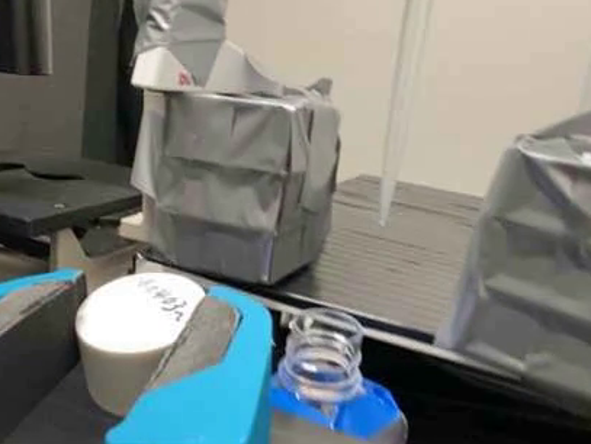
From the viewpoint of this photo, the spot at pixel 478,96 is 85.4 centimetres away.
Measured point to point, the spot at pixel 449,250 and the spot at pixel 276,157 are 24.0 centimetres apart.
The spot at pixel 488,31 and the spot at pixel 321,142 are 51.6 centimetres apart.
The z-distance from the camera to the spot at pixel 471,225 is 67.0 centimetres.
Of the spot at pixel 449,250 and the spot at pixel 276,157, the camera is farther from the spot at pixel 449,250.
